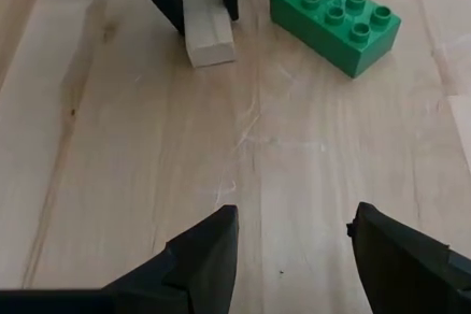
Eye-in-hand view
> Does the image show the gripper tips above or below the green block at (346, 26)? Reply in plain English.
In the image, the gripper tips are below the green block at (346, 26).
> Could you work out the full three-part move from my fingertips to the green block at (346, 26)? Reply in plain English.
Along the gripper's own axes, the green block at (346, 26) is offset from the fingertips by 2.9 centimetres to the right, 5.6 centimetres up and 8.7 centimetres forward.
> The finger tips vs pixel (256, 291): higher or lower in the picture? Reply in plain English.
In the picture, the finger tips appear higher than pixel (256, 291).
